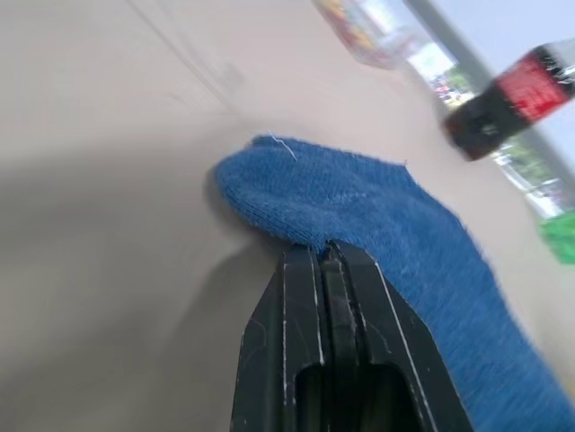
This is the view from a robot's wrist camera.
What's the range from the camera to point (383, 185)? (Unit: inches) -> 6.0 in.
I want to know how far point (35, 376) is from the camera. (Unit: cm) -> 6.9 cm.
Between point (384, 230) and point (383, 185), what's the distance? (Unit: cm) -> 3.5 cm.
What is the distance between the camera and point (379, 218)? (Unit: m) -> 0.128 m.
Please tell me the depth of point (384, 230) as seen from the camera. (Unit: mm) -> 125 mm.
